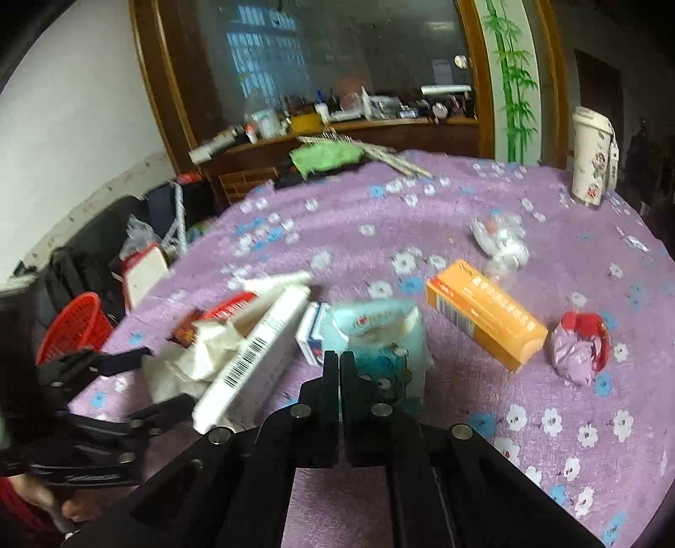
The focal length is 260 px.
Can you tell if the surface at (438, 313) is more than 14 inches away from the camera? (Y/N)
N

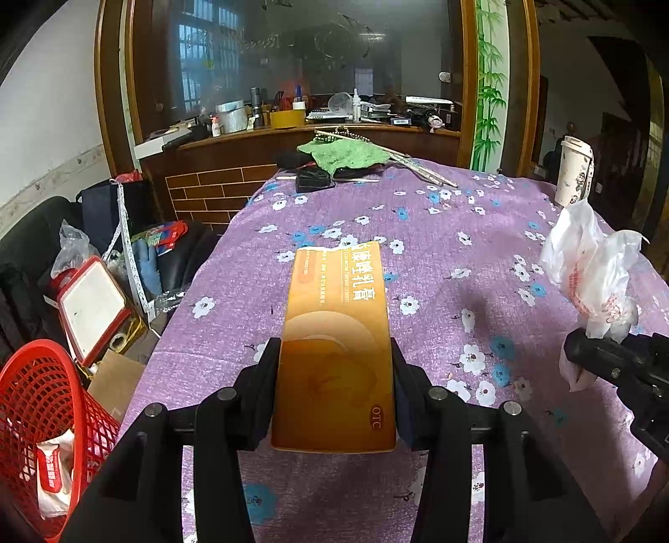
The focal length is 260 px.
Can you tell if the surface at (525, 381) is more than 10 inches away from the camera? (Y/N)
N

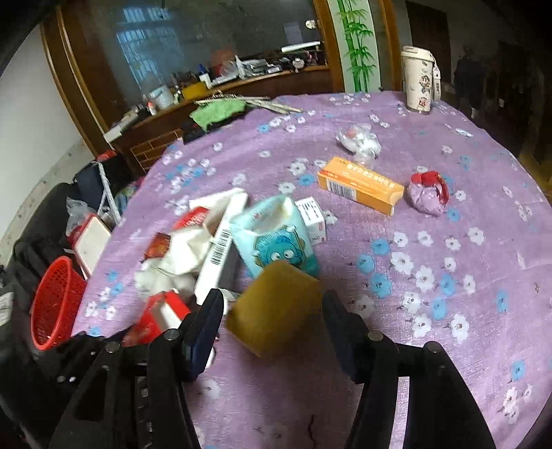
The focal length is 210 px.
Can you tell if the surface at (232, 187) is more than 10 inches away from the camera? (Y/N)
Y

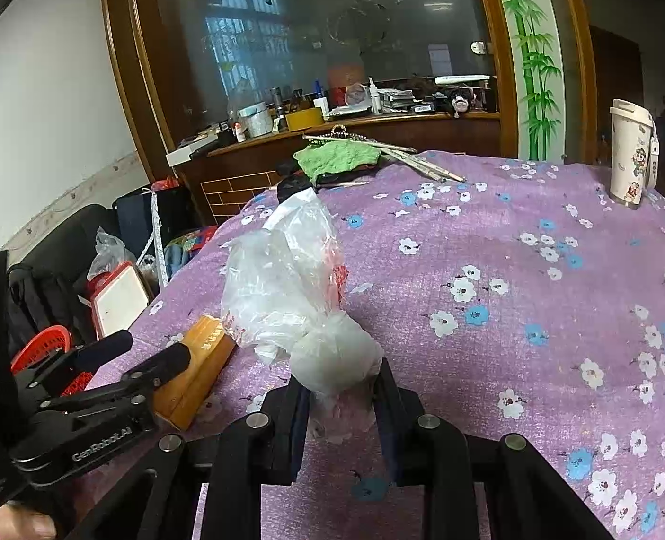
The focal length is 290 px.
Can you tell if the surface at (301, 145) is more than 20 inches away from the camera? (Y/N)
Y

